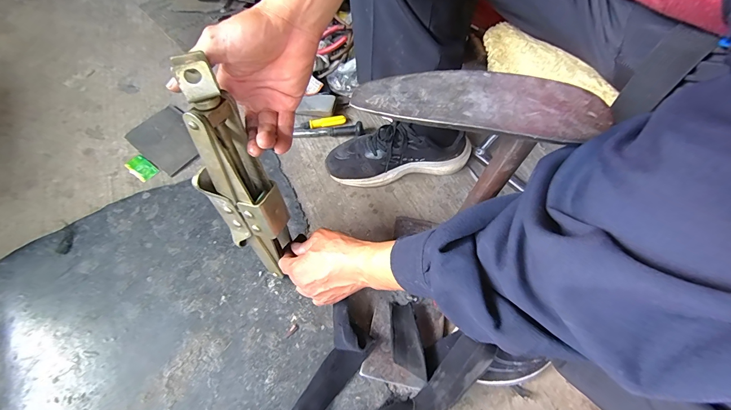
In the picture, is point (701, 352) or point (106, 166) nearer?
point (701, 352)

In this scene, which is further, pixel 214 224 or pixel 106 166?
pixel 106 166

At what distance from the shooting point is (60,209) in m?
0.54

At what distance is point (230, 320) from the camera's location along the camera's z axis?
46.0cm

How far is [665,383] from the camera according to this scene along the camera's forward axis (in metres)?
0.13

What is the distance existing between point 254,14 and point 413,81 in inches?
6.61

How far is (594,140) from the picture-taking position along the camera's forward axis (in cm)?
17.7

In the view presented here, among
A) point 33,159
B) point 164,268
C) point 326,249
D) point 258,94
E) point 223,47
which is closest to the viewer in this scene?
point 223,47

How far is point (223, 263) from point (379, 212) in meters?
0.26

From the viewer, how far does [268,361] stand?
0.43 m

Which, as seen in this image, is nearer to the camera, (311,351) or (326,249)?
(326,249)

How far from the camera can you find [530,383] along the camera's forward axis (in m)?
0.43

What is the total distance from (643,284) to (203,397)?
1.548ft

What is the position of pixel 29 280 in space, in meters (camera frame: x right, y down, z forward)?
(-0.484, 0.109, 0.471)

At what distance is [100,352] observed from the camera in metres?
0.43

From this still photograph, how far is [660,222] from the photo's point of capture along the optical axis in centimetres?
12.5

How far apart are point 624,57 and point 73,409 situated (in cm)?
70.9

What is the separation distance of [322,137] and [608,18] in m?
0.46

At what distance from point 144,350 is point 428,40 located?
0.56m

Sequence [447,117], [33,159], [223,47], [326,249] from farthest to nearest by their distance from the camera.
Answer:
[33,159], [326,249], [223,47], [447,117]

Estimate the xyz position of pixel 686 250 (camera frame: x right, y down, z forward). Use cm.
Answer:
(11.7, 1.7, 12.0)

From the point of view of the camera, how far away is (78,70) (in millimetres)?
690

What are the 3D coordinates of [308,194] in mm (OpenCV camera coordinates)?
(-100, -18, 580)
